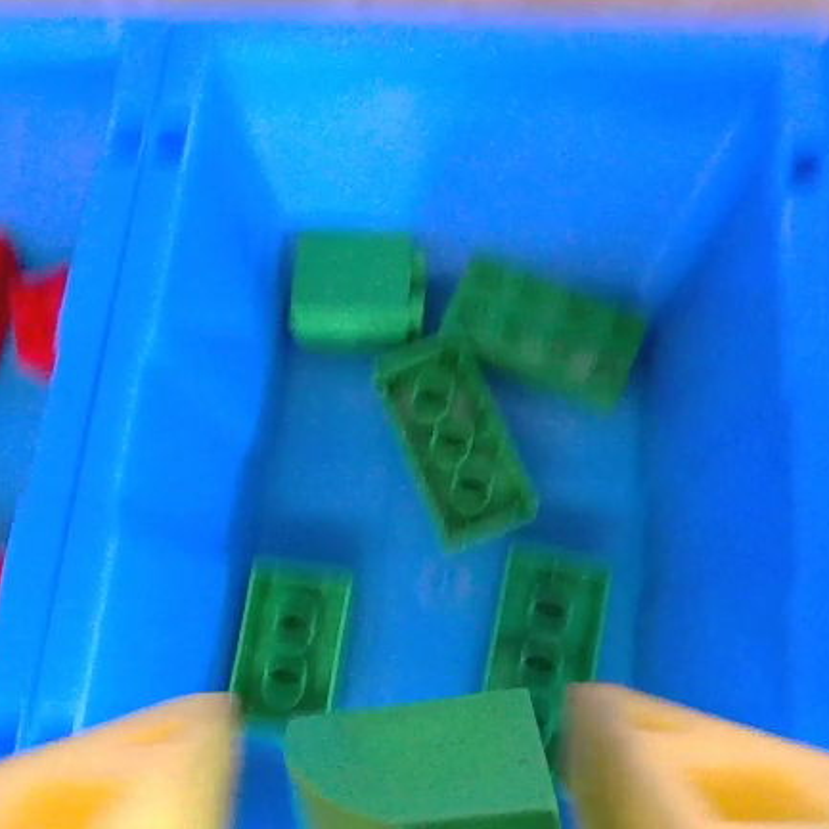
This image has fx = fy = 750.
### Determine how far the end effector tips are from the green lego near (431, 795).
Approximately 1.1 cm.

